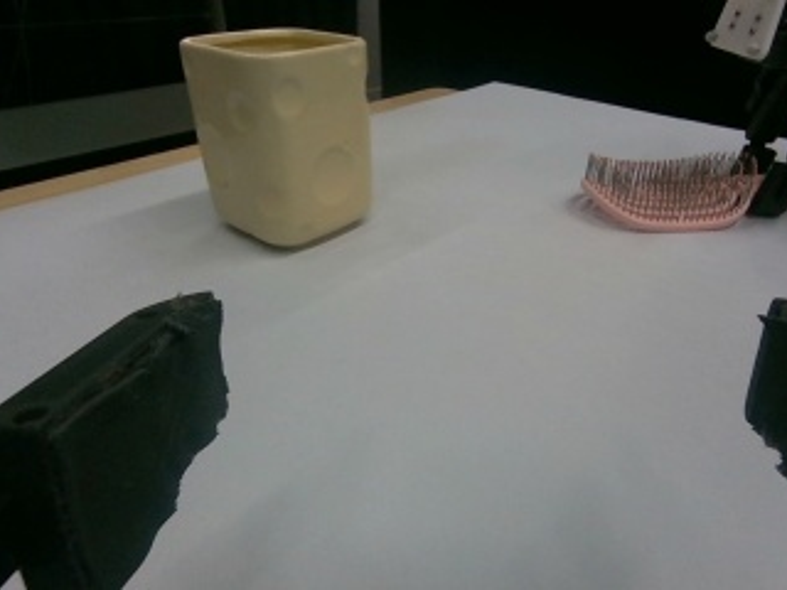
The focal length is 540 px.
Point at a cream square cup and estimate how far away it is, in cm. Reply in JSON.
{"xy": [274, 79], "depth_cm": 26.1}
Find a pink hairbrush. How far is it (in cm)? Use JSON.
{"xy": [687, 192], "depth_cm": 38.0}
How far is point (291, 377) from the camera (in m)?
0.229
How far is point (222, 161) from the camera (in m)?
0.303
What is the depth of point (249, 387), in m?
0.223
